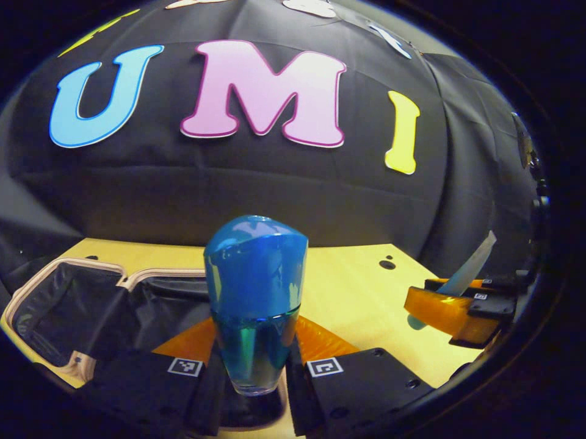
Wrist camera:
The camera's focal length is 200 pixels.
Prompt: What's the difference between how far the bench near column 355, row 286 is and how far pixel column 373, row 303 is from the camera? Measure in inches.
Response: 2.3 in

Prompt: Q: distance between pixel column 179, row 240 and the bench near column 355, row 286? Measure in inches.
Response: 18.8 in

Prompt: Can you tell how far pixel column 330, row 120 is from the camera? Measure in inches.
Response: 15.7 in

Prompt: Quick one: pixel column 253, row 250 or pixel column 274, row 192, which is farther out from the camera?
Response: pixel column 274, row 192

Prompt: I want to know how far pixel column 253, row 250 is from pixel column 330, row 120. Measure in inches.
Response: 17.4 in

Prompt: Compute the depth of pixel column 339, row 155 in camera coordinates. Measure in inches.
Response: 17.7 in

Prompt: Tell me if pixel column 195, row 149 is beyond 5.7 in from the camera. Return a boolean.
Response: true

